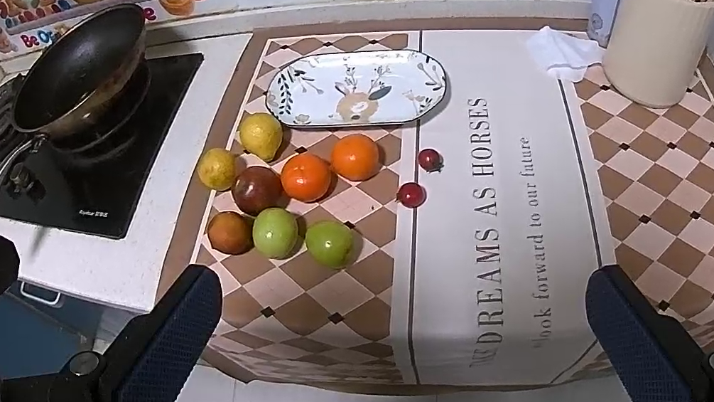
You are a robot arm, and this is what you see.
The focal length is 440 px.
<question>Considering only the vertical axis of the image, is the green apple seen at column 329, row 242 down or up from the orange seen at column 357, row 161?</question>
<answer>down</answer>
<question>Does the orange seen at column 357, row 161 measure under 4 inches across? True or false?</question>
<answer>true</answer>
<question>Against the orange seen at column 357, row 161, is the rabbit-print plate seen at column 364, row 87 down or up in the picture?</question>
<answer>up</answer>
